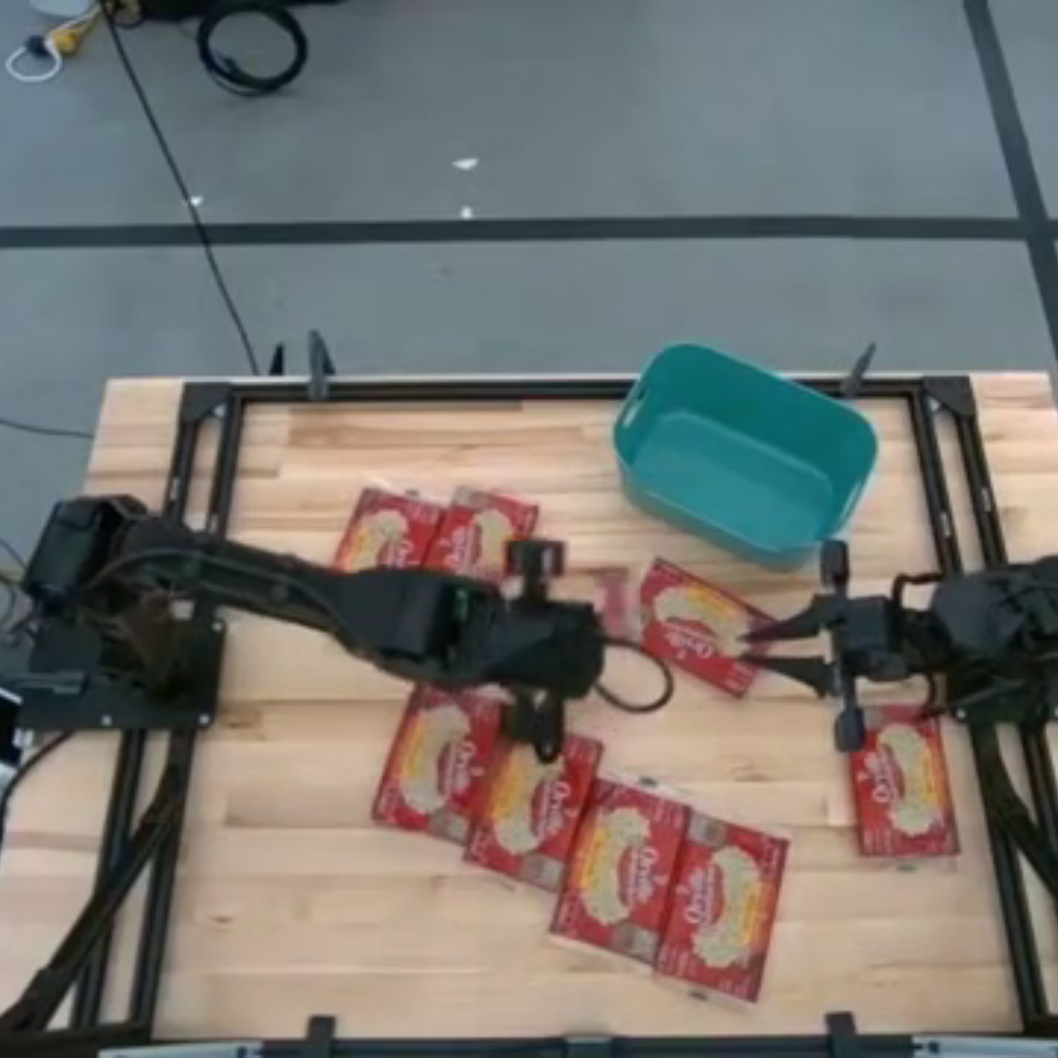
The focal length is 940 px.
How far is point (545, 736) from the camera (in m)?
0.812
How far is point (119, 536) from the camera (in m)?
0.699
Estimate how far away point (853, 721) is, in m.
0.771
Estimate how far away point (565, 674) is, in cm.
68.7
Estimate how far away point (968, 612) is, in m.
0.713
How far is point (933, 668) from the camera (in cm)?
79.0
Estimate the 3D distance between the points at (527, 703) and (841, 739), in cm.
26.7
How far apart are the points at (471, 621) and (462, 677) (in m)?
0.042
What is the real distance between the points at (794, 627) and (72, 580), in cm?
57.5
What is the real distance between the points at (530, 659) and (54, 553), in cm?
34.8
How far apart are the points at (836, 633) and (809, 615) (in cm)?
3.1
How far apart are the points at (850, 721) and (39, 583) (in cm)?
63.2
